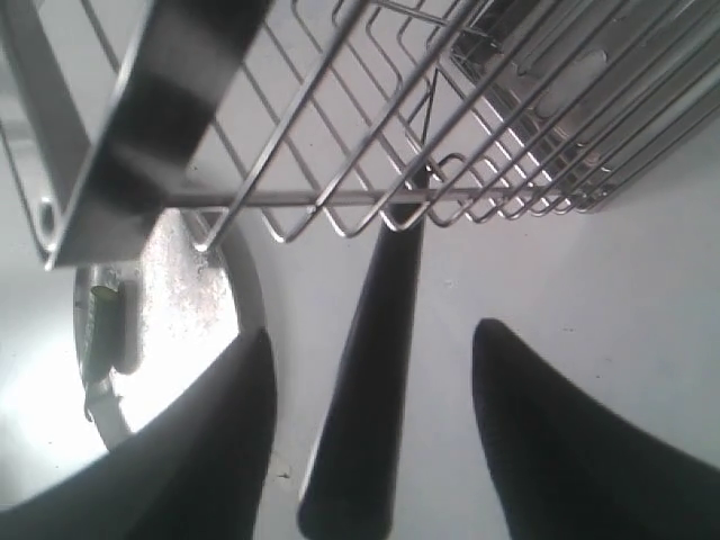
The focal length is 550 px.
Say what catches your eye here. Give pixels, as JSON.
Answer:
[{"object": "black knife handle", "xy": [370, 394]}]

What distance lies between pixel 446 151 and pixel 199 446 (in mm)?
229

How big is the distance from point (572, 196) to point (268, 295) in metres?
0.202

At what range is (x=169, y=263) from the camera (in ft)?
1.423

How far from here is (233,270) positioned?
1.267ft

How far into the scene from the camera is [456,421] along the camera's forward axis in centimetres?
27.2

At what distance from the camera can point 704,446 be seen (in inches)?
8.17

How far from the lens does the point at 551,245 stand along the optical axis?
24.6 cm

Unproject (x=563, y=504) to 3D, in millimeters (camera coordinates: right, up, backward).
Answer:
(26, -33, -72)

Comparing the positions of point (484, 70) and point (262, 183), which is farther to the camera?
point (262, 183)

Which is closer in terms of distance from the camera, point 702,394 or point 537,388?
point 537,388

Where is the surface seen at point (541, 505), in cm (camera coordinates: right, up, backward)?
(2.6, -3.8, -8.1)

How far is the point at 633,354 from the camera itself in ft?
0.735

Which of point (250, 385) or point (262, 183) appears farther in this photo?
point (262, 183)

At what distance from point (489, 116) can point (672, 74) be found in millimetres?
80

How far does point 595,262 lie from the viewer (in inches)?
9.24

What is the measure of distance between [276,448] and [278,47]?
0.839ft

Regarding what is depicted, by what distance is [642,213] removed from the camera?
0.224 m
